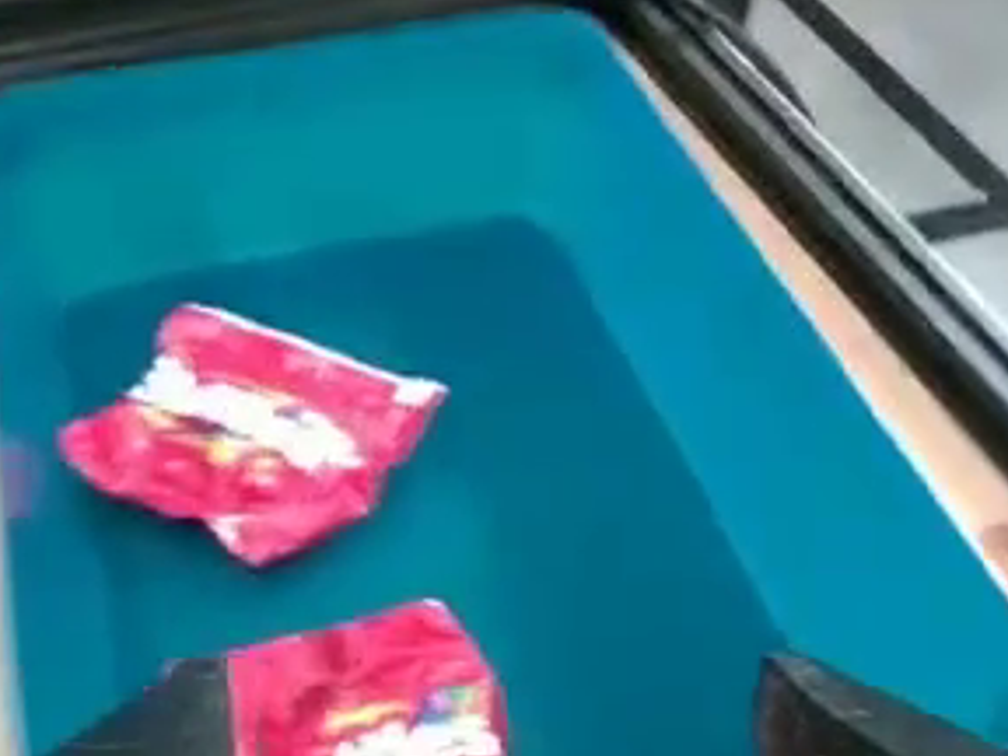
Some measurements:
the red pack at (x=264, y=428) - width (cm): 7.1
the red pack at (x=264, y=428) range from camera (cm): 30.1
